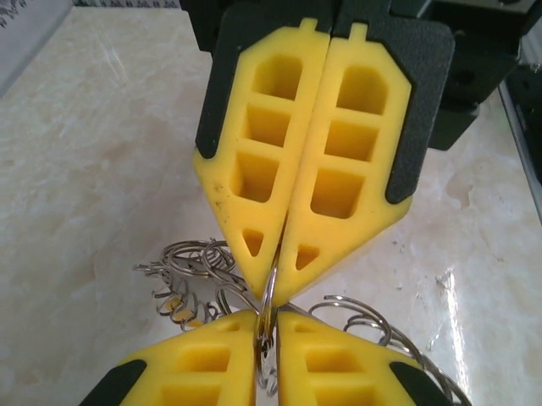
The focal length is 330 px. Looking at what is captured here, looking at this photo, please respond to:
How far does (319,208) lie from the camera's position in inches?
3.56

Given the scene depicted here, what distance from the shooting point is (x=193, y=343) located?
7.2 cm

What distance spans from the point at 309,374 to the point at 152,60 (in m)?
0.56

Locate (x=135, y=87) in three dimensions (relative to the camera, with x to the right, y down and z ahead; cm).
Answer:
(-19.0, -17.4, 48.6)

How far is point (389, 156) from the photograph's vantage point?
75mm

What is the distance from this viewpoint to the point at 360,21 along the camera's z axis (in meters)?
0.08

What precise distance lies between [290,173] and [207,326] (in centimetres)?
4.2

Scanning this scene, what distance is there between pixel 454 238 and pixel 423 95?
0.30 m

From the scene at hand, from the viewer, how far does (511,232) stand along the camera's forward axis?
330mm

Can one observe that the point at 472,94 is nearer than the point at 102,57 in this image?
Yes

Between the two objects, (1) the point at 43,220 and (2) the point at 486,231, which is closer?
(2) the point at 486,231

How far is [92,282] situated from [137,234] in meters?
0.06

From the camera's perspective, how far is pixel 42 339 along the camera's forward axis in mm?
304

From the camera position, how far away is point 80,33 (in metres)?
0.57

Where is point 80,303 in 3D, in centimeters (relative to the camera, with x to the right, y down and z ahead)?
(-17.9, 9.4, 32.0)

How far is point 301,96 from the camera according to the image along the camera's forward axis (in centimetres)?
7.8

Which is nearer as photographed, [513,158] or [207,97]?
[207,97]
